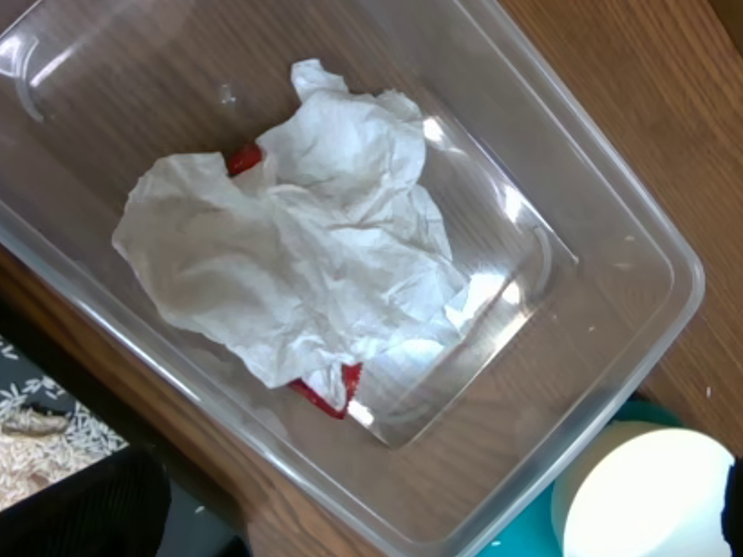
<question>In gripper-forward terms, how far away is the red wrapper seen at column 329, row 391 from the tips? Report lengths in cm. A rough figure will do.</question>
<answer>15 centimeters</answer>
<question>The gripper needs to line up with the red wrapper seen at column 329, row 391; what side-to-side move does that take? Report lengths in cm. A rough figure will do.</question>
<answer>Left by 6 centimeters</answer>
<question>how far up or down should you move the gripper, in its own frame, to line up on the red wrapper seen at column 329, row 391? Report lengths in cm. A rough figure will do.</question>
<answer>Down by 10 centimeters</answer>
